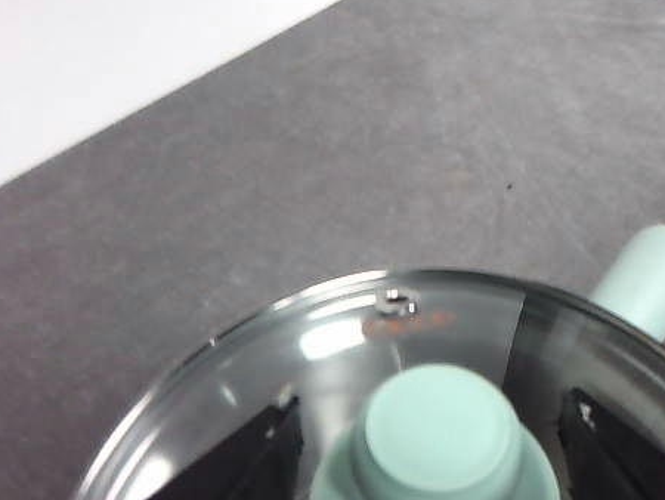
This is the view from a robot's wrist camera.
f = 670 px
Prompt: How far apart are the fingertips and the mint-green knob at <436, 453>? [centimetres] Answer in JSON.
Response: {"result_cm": 1.0}

